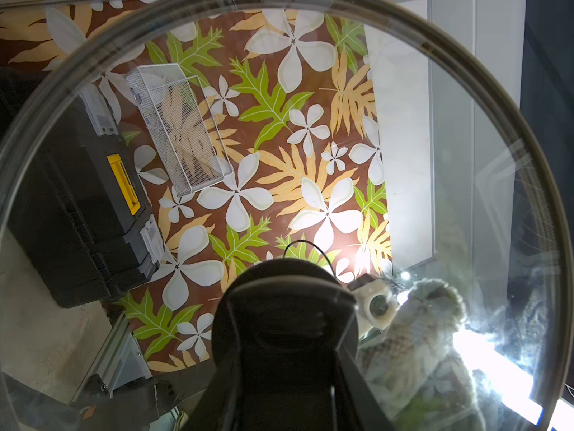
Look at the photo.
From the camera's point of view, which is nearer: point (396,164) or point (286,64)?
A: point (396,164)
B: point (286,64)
B
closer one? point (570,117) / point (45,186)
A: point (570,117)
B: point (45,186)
B
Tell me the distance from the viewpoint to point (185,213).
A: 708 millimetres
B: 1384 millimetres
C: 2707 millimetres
A
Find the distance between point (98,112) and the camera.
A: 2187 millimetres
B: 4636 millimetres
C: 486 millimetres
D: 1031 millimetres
C
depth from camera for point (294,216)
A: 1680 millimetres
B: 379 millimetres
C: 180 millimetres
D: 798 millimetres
D
